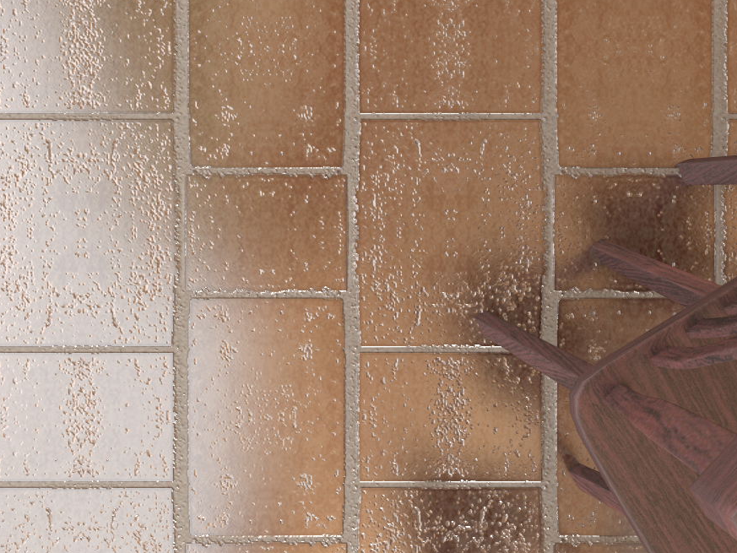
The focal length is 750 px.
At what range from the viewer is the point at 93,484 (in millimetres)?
1686

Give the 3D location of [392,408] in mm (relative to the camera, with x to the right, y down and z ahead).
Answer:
(55, 293, 1670)

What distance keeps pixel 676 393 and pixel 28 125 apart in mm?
1469

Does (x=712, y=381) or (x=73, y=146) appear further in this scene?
(x=73, y=146)

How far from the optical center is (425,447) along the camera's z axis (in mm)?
1670

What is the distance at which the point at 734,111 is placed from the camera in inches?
64.7

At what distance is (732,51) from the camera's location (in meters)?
1.64

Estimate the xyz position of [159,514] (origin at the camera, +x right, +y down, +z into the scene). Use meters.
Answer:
(-0.46, 0.53, 1.68)

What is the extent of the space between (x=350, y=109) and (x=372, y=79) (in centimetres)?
8

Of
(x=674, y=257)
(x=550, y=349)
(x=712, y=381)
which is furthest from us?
(x=674, y=257)

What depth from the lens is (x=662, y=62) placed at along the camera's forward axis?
165cm

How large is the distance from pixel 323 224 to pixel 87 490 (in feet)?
2.60

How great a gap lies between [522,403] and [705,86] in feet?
2.67

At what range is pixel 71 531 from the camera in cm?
169

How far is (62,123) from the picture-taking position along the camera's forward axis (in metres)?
1.67

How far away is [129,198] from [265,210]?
12.0 inches

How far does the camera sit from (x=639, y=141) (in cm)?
165

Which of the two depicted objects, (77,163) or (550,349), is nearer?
(550,349)

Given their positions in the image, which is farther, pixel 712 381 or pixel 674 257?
pixel 674 257

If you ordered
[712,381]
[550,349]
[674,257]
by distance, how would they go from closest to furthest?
[712,381], [550,349], [674,257]

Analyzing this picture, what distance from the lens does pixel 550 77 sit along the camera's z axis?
65.0 inches

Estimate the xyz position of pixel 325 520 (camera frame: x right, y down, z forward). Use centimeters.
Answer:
(-10, 54, 168)

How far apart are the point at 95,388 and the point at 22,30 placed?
0.81 m
